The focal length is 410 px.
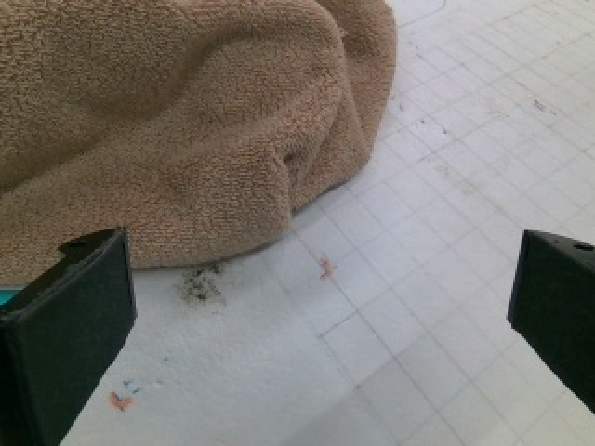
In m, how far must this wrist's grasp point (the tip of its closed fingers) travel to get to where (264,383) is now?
0.070

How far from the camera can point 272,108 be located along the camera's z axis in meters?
0.178

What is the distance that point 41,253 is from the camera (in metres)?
0.162

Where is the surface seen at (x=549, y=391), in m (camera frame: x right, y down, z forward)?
(0.100, 0.067, 0.164)

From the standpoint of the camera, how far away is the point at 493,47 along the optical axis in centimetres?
30.6

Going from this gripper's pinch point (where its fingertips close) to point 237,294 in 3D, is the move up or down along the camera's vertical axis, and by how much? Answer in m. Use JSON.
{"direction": "down", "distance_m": 0.023}

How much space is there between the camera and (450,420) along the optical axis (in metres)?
0.154

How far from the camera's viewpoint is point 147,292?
16.9 centimetres

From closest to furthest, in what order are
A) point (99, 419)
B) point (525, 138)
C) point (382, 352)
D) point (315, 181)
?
point (99, 419)
point (382, 352)
point (315, 181)
point (525, 138)

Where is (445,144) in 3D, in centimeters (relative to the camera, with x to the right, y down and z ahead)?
(8.6, -4.6, 23.9)

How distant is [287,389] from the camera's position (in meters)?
0.154

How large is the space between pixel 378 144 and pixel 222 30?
110mm

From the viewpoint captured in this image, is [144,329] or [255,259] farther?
[255,259]

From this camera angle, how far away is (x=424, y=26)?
0.312 m

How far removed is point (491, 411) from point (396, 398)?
37mm

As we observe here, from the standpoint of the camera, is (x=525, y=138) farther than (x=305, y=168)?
Yes

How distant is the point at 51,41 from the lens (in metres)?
0.135

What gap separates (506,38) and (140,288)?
0.321 metres

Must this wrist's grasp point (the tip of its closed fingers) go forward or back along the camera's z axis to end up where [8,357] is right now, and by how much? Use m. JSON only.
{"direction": "back", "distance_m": 0.059}

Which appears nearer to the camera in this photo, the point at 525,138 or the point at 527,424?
the point at 527,424

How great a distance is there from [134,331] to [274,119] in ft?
0.346

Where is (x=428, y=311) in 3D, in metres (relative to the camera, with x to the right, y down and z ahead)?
(0.057, 0.038, 0.178)

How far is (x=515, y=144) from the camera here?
245 millimetres

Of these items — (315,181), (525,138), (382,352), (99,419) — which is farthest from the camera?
(525,138)

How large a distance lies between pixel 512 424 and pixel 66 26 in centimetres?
21.7

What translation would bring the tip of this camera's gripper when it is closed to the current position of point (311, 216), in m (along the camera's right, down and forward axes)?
(0.002, -0.011, 0.086)

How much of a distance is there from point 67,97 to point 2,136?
0.027 meters
